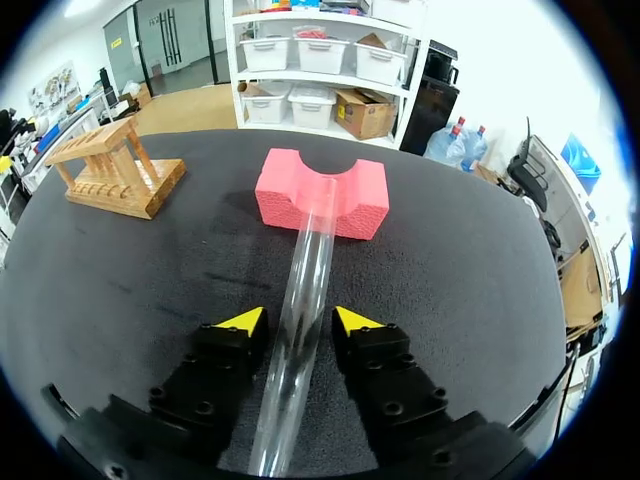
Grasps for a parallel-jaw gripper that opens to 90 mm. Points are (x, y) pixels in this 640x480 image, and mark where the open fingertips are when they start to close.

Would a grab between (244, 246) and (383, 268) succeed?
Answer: No

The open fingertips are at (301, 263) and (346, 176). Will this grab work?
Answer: Yes

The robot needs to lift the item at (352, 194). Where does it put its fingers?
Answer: [[253, 215], [381, 231]]

